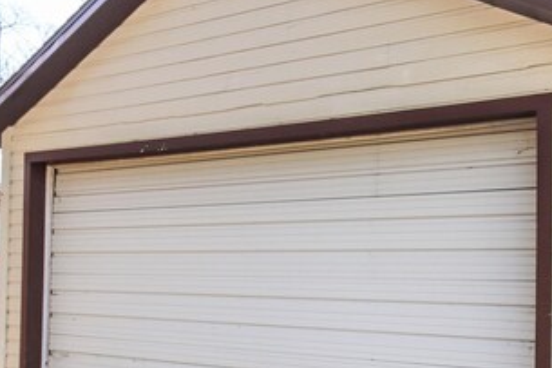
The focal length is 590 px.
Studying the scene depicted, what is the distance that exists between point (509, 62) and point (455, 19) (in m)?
0.50

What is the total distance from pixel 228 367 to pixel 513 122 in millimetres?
2984

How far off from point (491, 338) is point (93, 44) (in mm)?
4470

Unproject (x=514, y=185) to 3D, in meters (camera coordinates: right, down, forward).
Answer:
(1.59, 0.01, 3.75)

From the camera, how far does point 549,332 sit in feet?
11.1

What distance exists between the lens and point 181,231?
211 inches

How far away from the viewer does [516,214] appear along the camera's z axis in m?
3.71

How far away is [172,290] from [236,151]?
4.55 ft

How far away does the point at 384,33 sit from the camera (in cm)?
424

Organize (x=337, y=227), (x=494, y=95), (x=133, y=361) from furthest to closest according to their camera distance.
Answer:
1. (x=133, y=361)
2. (x=337, y=227)
3. (x=494, y=95)

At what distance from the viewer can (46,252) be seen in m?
6.20

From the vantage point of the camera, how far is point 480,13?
12.6 ft

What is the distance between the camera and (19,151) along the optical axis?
251 inches

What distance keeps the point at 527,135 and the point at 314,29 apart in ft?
5.99

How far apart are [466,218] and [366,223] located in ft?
2.49

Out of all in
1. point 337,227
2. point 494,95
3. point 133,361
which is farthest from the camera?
point 133,361

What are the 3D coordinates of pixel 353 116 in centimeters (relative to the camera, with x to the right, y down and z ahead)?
(58, -49, 430)

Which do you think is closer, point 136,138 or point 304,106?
point 304,106

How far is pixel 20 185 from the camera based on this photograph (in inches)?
250

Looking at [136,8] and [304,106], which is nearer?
[304,106]

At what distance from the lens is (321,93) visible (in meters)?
4.50

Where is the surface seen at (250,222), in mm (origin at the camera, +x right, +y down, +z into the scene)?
(-196, 320, 4949)

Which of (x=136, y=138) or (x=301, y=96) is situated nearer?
(x=301, y=96)
